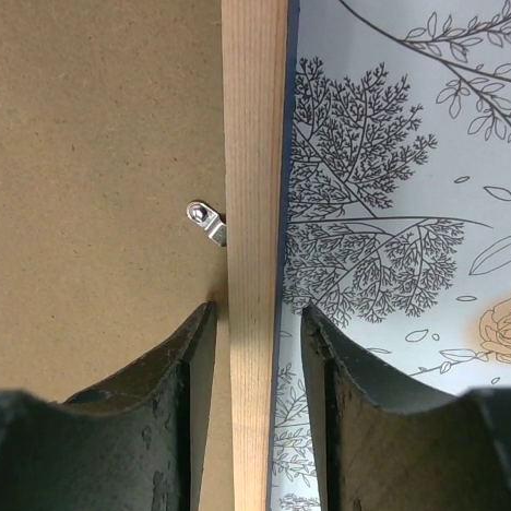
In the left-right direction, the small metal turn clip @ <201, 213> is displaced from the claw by 1.8 cm left.
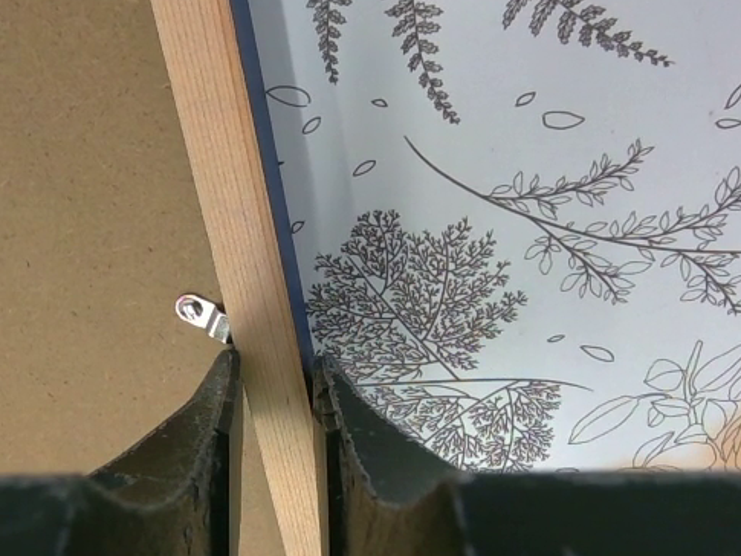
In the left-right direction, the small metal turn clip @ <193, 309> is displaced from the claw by 2.2 cm left.
